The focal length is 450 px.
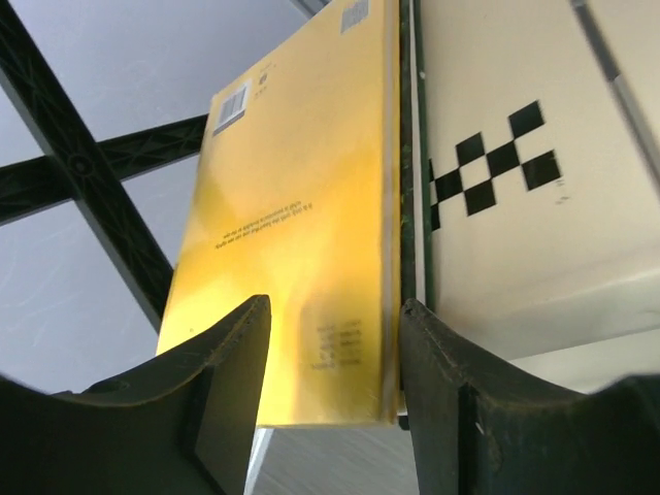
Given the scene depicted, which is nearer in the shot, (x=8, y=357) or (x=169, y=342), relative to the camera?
(x=169, y=342)

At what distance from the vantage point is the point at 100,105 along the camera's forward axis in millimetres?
438

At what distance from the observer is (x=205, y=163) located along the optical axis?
0.28 meters

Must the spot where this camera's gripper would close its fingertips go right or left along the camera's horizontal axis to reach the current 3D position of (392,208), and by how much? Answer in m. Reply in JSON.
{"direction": "right", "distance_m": 0.023}

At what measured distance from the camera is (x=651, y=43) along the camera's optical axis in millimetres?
146

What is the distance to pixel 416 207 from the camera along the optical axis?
0.17 meters

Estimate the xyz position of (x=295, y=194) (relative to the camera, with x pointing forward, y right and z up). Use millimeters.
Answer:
(204, -15, 24)

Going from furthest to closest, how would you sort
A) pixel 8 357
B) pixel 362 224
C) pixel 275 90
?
1. pixel 8 357
2. pixel 275 90
3. pixel 362 224

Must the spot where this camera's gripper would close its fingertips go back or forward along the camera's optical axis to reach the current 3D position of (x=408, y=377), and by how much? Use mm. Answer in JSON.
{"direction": "back", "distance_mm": 24}

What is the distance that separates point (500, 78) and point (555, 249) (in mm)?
83

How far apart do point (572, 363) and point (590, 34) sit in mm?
229

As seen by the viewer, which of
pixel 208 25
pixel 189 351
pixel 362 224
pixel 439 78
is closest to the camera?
pixel 189 351

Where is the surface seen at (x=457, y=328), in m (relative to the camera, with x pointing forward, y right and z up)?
(0.158, 0.046, -0.029)

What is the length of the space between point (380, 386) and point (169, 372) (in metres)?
0.07

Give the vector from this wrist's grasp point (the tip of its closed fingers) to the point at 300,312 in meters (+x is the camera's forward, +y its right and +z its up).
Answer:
(0.023, -0.012, -0.005)

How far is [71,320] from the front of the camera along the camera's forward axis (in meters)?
0.44

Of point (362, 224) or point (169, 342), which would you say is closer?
point (362, 224)

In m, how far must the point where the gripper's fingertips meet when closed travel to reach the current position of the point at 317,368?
0.03

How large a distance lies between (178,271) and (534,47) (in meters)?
0.20

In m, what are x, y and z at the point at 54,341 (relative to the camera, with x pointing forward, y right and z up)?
(0.431, -0.265, -0.091)

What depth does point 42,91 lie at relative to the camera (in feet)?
0.81

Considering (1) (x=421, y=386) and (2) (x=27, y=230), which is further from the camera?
(2) (x=27, y=230)

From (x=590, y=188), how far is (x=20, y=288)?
45.7cm

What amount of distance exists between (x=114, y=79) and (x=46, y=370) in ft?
0.95

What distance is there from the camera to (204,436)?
7.9 cm

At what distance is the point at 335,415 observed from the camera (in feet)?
0.47

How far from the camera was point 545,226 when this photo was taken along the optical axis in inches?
5.89
